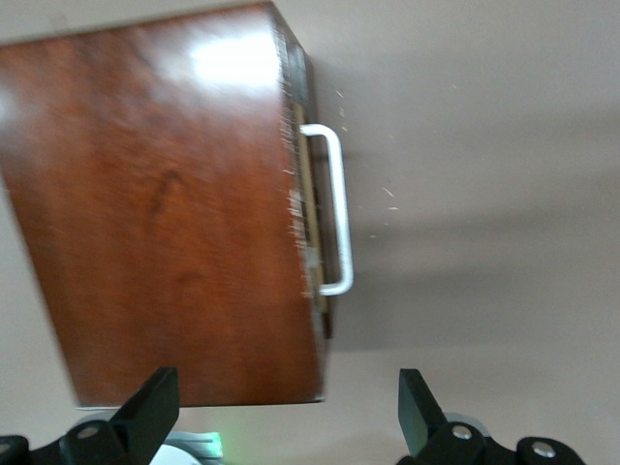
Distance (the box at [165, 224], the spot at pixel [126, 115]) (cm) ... 9.2
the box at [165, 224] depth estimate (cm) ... 32.1
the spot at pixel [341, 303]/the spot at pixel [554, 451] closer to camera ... spot at pixel [554, 451]
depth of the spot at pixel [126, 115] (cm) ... 29.9
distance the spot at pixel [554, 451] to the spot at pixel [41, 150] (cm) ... 38.6
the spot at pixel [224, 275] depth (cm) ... 32.9
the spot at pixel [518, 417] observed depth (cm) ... 56.8
